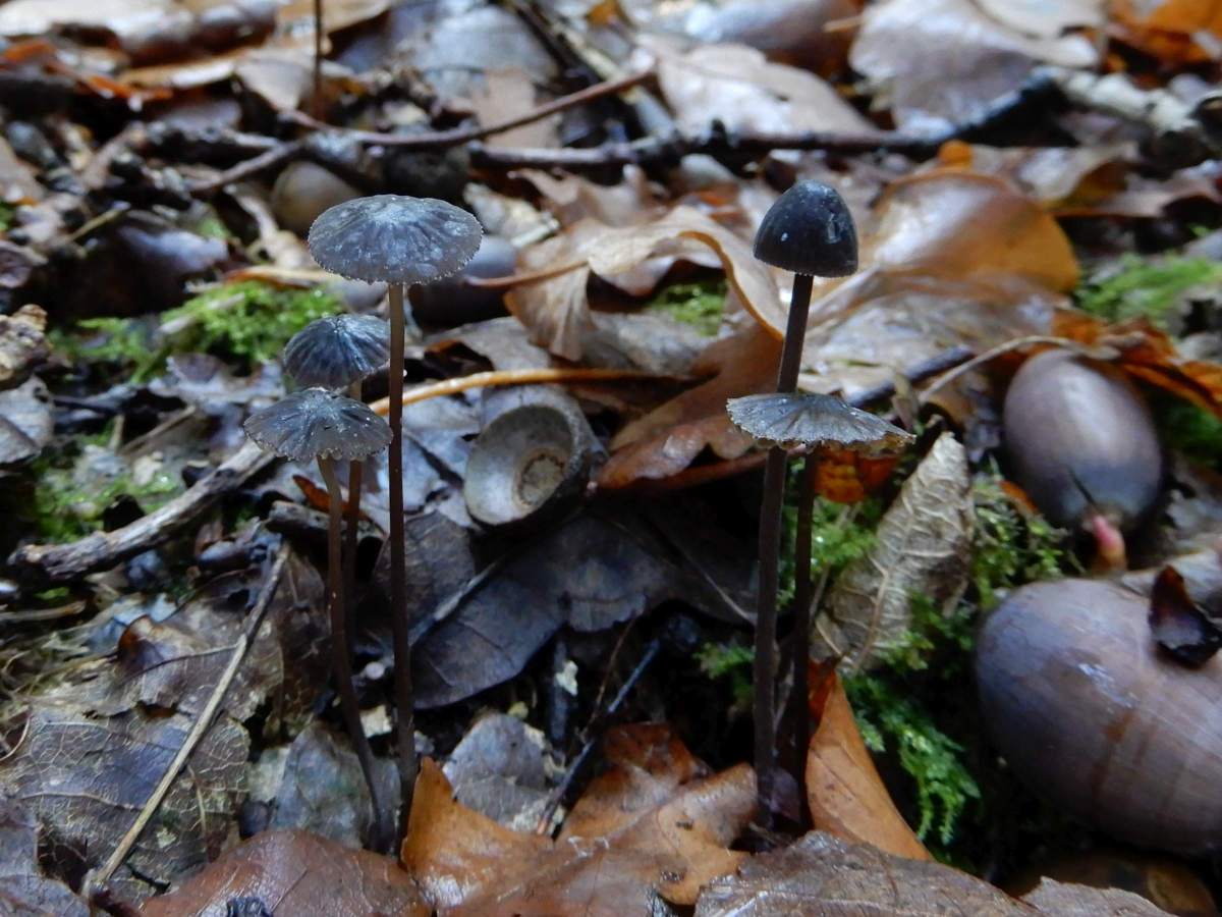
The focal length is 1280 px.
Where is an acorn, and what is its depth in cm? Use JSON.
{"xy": [1082, 445], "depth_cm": 14.0}
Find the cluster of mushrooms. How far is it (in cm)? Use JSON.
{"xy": [358, 429], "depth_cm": 10.4}
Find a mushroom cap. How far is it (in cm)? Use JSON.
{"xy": [814, 422], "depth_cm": 9.9}
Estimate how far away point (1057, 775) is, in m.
0.117
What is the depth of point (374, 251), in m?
0.100
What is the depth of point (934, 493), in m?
0.136
